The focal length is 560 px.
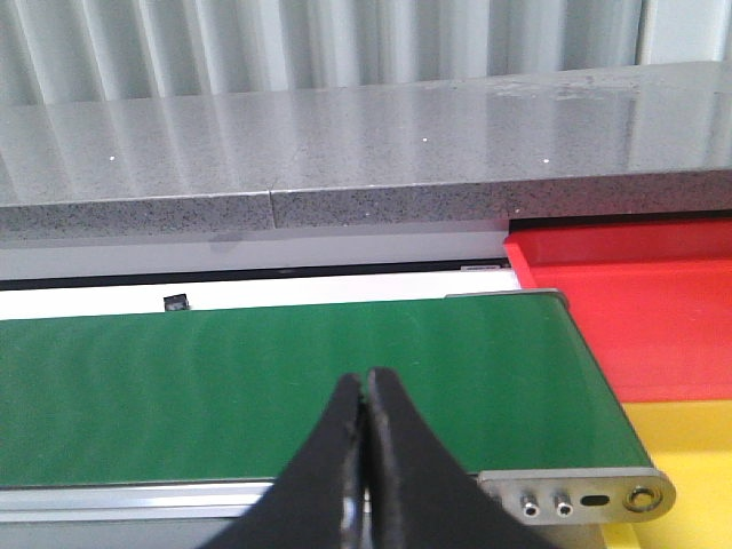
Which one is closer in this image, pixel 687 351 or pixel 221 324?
pixel 221 324

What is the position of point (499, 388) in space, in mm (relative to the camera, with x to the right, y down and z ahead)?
(71, 65, 291)

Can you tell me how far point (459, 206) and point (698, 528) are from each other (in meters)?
0.31

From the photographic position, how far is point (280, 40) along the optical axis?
1.11 metres

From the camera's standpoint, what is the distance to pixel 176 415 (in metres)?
0.29

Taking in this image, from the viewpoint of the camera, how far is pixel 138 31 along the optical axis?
45.16 inches

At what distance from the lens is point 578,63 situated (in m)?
1.08

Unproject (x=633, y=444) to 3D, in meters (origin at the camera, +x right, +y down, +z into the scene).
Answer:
(0.120, 0.081, 0.252)

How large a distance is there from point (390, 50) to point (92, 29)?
59.7cm

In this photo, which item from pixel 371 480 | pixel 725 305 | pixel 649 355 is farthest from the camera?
pixel 725 305

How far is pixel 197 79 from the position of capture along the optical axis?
117.7 centimetres

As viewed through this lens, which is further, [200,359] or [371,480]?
[200,359]

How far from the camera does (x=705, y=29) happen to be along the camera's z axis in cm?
100.1

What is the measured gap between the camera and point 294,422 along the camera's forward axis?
0.28 m

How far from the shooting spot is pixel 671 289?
0.49 metres

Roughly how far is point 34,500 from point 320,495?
0.24 meters

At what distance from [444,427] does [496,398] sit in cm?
3.4

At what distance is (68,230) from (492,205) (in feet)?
1.32

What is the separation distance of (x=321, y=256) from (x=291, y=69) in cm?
68.8

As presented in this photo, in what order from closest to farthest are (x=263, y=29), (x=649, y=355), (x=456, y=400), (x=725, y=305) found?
(x=456, y=400) → (x=649, y=355) → (x=725, y=305) → (x=263, y=29)

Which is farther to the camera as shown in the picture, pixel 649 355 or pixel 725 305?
pixel 725 305

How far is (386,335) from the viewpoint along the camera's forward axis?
34.2cm

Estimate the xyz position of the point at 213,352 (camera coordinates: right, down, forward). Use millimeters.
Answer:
(-90, 55, 341)
